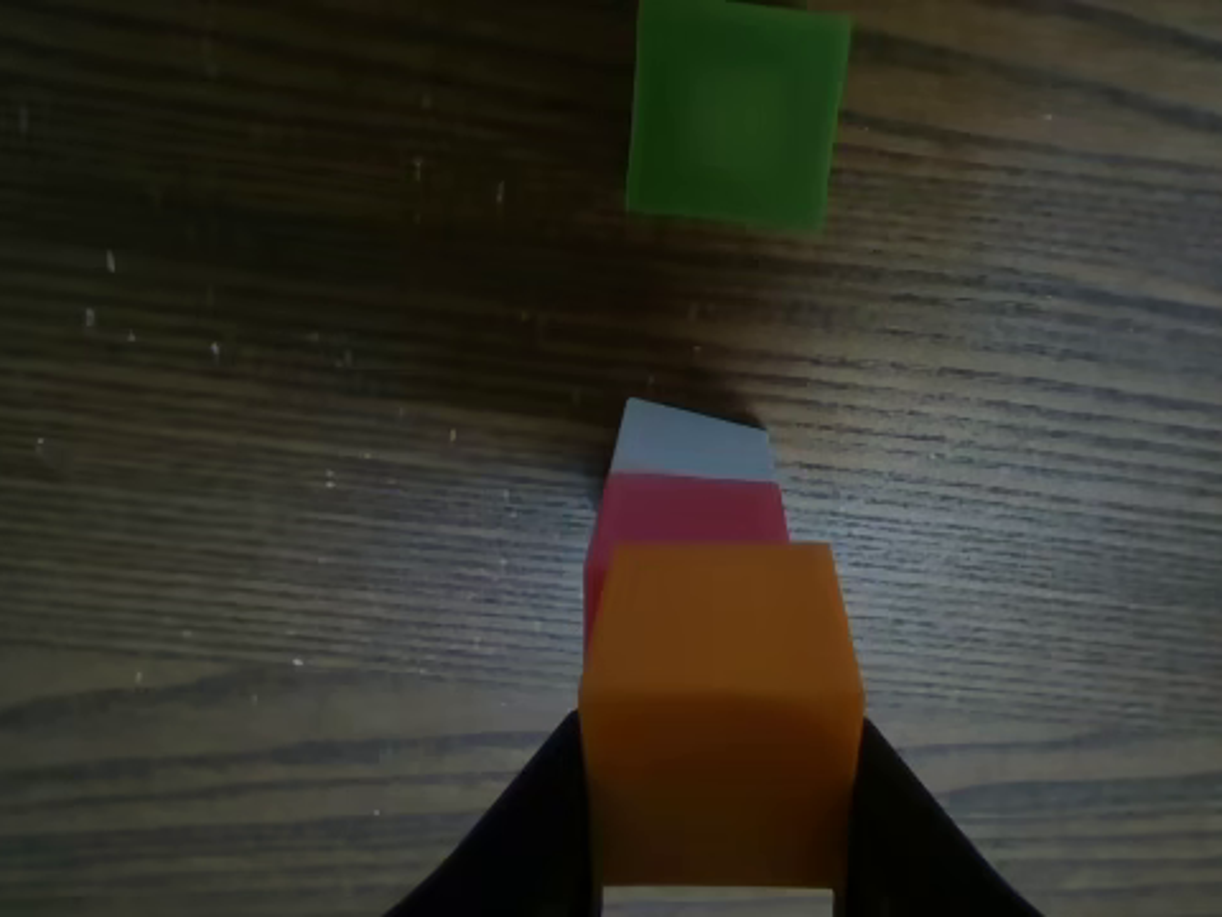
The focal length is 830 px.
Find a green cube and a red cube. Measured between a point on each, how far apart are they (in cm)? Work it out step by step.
Green cube: pixel (731, 110), depth ≈ 10.2 cm
Red cube: pixel (688, 518), depth ≈ 11.0 cm
Gap across the image ≈ 5.1 cm
Depth gap = 11.0 - 10.2 = 0.8 cm
Straight-line distance = √(gap across the image² + depth gap²) = √(5.1² + 0.8²) = 5.2 cm
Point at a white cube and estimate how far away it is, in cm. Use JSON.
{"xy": [693, 441], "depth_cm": 13.6}
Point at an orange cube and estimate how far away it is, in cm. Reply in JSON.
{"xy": [721, 714], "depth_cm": 7.7}
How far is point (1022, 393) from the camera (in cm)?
14.5
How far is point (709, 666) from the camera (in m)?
0.079
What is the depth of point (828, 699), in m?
0.076
